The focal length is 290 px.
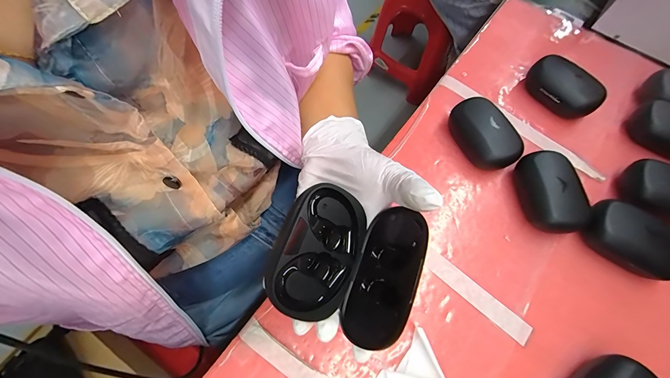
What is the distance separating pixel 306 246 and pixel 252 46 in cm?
12.8

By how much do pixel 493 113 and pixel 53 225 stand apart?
38.4cm

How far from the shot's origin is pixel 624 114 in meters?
0.39

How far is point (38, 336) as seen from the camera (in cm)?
40.6

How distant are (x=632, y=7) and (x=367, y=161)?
18.07 inches

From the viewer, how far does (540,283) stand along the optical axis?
288mm

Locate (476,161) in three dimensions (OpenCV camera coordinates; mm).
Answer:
(158, -31, 329)

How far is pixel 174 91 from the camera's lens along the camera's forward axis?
0.17 metres

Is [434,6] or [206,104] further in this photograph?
[434,6]

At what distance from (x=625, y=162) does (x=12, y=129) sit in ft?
1.73

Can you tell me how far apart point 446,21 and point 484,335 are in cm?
104.5

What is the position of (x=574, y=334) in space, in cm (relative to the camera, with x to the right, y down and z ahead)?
(21.9, 13.2, 26.9)

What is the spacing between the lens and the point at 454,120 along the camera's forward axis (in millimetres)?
340

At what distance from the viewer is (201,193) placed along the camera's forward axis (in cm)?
19.8

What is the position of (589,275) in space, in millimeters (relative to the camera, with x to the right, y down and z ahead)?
(253, 86, 293)

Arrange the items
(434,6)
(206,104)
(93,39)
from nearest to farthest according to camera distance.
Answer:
(93,39) < (206,104) < (434,6)

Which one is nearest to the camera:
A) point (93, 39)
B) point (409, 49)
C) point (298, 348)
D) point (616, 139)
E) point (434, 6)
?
point (93, 39)

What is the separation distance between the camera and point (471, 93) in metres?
0.38

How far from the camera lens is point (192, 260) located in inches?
10.76

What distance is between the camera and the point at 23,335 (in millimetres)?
389

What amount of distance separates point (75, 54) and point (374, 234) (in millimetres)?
191

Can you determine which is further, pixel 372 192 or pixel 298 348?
pixel 298 348

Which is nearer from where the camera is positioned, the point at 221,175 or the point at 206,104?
the point at 206,104
